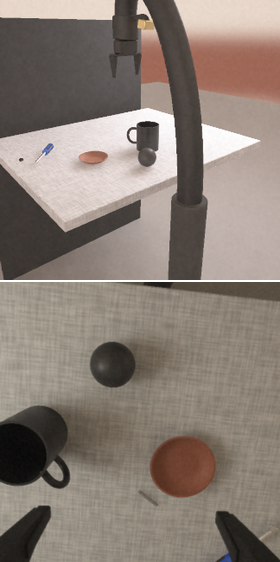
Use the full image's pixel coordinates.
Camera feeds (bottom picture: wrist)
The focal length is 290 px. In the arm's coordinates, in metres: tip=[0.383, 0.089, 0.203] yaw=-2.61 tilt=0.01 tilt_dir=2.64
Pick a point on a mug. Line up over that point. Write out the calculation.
Mug: pixel (25, 449)
Where the gripper would land: (135, 406)
Gap right in the picture ≈ -0.164 m
Gap up in the picture ≈ -0.071 m
Picture right, in the arm's axes = (cos(yaw), sin(yaw)) = (cos(-2.61), sin(-2.61)) = (-0.862, -0.507)
Picture up, in the arm's axes = (-sin(yaw), cos(yaw)) = (0.507, -0.862)
Move = gap right * picture right + gap up * picture up = -0.164 * (-0.862, -0.507) + (-0.071) * (0.507, -0.862) = (0.105, 0.144) m
New position = tip + move = (0.383, 0.089) + (0.105, 0.144) = (0.488, 0.233) m
Distance to move = sqrt(0.105^2 + 0.144^2) = 0.178 m
Lined up before moving (within 0.02 m)? 0.178 >= 0.02, so no
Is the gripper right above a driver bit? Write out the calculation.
Driver bit: pixel (148, 498)
Where the gripper would land: (135, 406)
Gap right in the picture ≈ 0.025 m
Gap up in the picture ≈ -0.146 m
Picture right, in the arm's axes = (cos(yaw), sin(yaw)) = (cos(-2.61), sin(-2.61)) = (-0.862, -0.507)
Picture up, in the arm's axes = (-sin(yaw), cos(yaw)) = (0.507, -0.862)
Move = gap right * picture right + gap up * picture up = 0.025 * (-0.862, -0.507) + (-0.146) * (0.507, -0.862) = (-0.096, 0.113) m
New position = tip + move = (0.383, 0.089) + (-0.096, 0.113) = (0.287, 0.202) m
Distance to move = sqrt((-0.096)^2 + 0.113^2) = 0.148 m
Lined up (within 0.02 m)? 0.148 >= 0.02, so no
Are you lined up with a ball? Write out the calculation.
Ball: pixel (112, 364)
Where the gripper would land: (135, 406)
Gap right in the picture ≈ -0.029 m
Gap up in the picture ≈ 0.063 m
Picture right, in the arm's axes = (cos(yaw), sin(yaw)) = (cos(-2.61), sin(-2.61)) = (-0.862, -0.507)
Picture up, in the arm's axes = (-sin(yaw), cos(yaw)) = (0.507, -0.862)
Move = gap right * picture right + gap up * picture up = -0.029 * (-0.862, -0.507) + 0.063 * (0.507, -0.862) = (0.057, -0.040) m
New position = tip + move = (0.383, 0.089) + (0.057, -0.040) = (0.440, 0.049) m
Distance to move = sqrt(0.057^2 + (-0.040)^2) = 0.070 m
Lined up (within 0.02 m)? 0.070 >= 0.02, so no
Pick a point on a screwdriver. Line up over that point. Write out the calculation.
Screwdriver: pixel (262, 536)
Where the gripper would land: (135, 406)
Gap right in the picture ≈ 0.207 m
Gap up in the picture ≈ -0.201 m
Picture right, in the arm's axes = (cos(yaw), sin(yaw)) = (cos(-2.61), sin(-2.61)) = (-0.862, -0.507)
Picture up, in the arm's axes = (-sin(yaw), cos(yaw)) = (0.507, -0.862)
Move = gap right * picture right + gap up * picture up = 0.207 * (-0.862, -0.507) + (-0.201) * (0.507, -0.862) = (-0.280, 0.068) m
New position = tip + move = (0.383, 0.089) + (-0.280, 0.068) = (0.103, 0.157) m
Distance to move = sqrt((-0.280)^2 + 0.068^2) = 0.288 m
Lined up before moving (within 0.02 m)? 0.288 >= 0.02, so no
